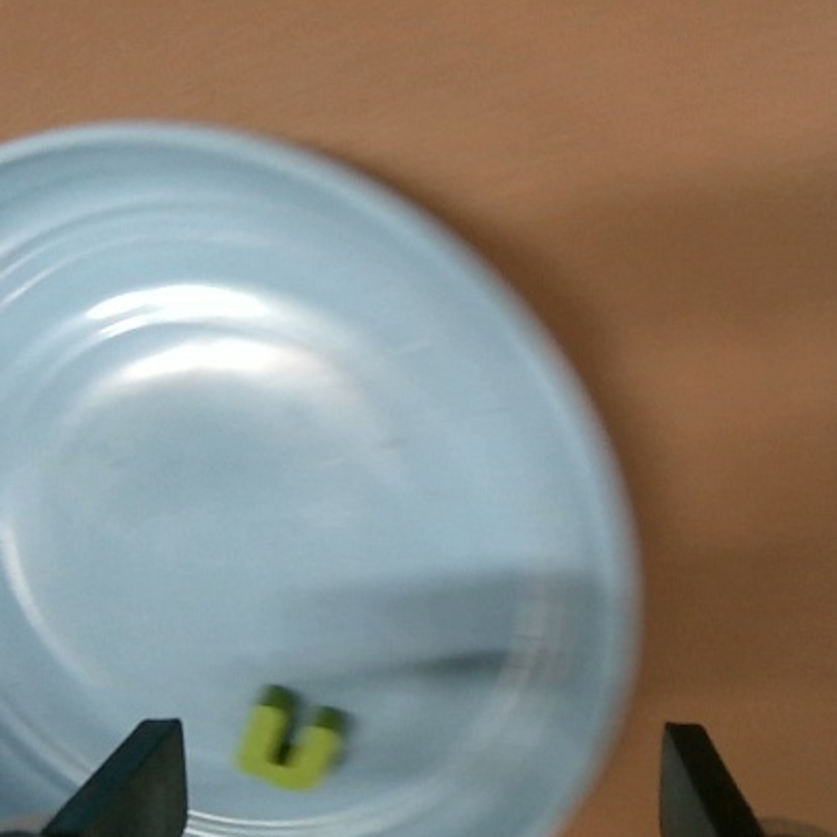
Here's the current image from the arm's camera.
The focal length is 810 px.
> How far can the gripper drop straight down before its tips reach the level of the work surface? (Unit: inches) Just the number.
1.6
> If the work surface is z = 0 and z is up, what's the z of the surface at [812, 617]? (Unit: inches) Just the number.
0.0
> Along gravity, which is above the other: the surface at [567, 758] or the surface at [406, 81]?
surface at [567, 758]
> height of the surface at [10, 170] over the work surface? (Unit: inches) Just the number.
0.9
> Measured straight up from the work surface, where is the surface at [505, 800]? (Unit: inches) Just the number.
0.7
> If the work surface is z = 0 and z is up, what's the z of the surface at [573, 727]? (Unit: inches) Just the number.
0.8
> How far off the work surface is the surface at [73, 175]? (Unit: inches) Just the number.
0.7
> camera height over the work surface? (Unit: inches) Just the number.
7.1
